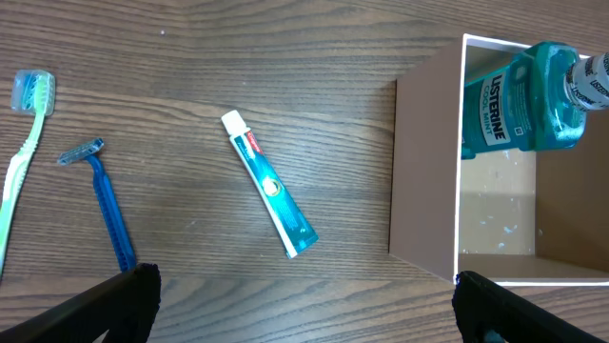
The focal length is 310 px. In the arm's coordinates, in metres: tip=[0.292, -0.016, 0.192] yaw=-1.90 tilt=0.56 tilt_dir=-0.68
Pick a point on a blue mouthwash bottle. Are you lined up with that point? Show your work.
Blue mouthwash bottle: pixel (527, 103)
Spot straight below the gripper: (259, 221)
Offset right in the picture ≈ 0.176 m
Offset up in the picture ≈ 0.091 m
Picture right, in the arm's axes = (cos(yaw), sin(yaw)) = (cos(-1.90), sin(-1.90)) = (-0.323, -0.946)
Picture up, in the arm's axes = (-sin(yaw), cos(yaw)) = (0.946, -0.323)
Move = offset right * picture right + offset up * picture up = 0.176 * (-0.323, -0.946) + 0.091 * (0.946, -0.323) = (0.029, -0.196) m
New position = tip + move = (0.292, -0.016) + (0.029, -0.196) = (0.321, -0.212) m
Length of the move = sqrt(0.029^2 + (-0.196)^2) = 0.198 m
Lined up (within 0.02 m)? 0.198 >= 0.02, so no
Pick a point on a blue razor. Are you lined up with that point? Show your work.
Blue razor: pixel (83, 152)
Spot straight below the gripper: (259, 221)
Offset right in the picture ≈ -0.144 m
Offset up in the picture ≈ 0.057 m
Picture right, in the arm's axes = (cos(yaw), sin(yaw)) = (cos(-1.90), sin(-1.90)) = (-0.323, -0.946)
Picture up, in the arm's axes = (-sin(yaw), cos(yaw)) = (0.946, -0.323)
Move = offset right * picture right + offset up * picture up = -0.144 * (-0.323, -0.946) + 0.057 * (0.946, -0.323) = (0.100, 0.118) m
New position = tip + move = (0.292, -0.016) + (0.100, 0.118) = (0.392, 0.102) m
Length of the move = sqrt(0.100^2 + 0.118^2) = 0.155 m
Lined up (within 0.02 m)? 0.155 >= 0.02, so no
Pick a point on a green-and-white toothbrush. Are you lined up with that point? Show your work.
Green-and-white toothbrush: pixel (32, 100)
Spot straight below the gripper: (259, 221)
Offset right in the picture ≈ -0.184 m
Offset up in the picture ≈ 0.099 m
Picture right, in the arm's axes = (cos(yaw), sin(yaw)) = (cos(-1.90), sin(-1.90)) = (-0.323, -0.946)
Picture up, in the arm's axes = (-sin(yaw), cos(yaw)) = (0.946, -0.323)
Move = offset right * picture right + offset up * picture up = -0.184 * (-0.323, -0.946) + 0.099 * (0.946, -0.323) = (0.153, 0.142) m
New position = tip + move = (0.292, -0.016) + (0.153, 0.142) = (0.445, 0.126) m
Length of the move = sqrt(0.153^2 + 0.142^2) = 0.209 m
Lined up (within 0.02 m)? 0.209 >= 0.02, so no
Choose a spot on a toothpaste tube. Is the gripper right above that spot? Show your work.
Toothpaste tube: pixel (297, 233)
Spot straight below the gripper: (259, 221)
Offset right in the picture ≈ 0.035 m
Offset up in the picture ≈ -0.011 m
Picture right, in the arm's axes = (cos(yaw), sin(yaw)) = (cos(-1.90), sin(-1.90)) = (-0.323, -0.946)
Picture up, in the arm's axes = (-sin(yaw), cos(yaw)) = (0.946, -0.323)
Move = offset right * picture right + offset up * picture up = 0.035 * (-0.323, -0.946) + (-0.011) * (0.946, -0.323) = (-0.022, -0.030) m
New position = tip + move = (0.292, -0.016) + (-0.022, -0.030) = (0.270, -0.046) m
Length of the move = sqrt((-0.022)^2 + (-0.030)^2) = 0.037 m
Lined up (within 0.02 m)? 0.037 >= 0.02, so no
